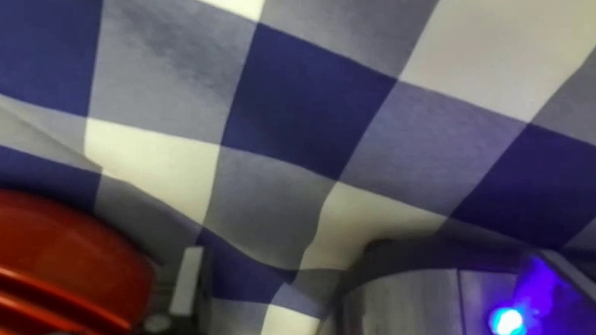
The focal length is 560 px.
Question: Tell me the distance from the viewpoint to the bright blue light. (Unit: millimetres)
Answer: Maybe 157 mm.

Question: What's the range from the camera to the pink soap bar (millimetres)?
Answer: I can't tell, because I don't see any pink soap bar.

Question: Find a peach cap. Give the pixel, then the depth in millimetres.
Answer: No peach cap in view, so I can't say.

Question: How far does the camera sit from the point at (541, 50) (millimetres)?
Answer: That's 148 mm.

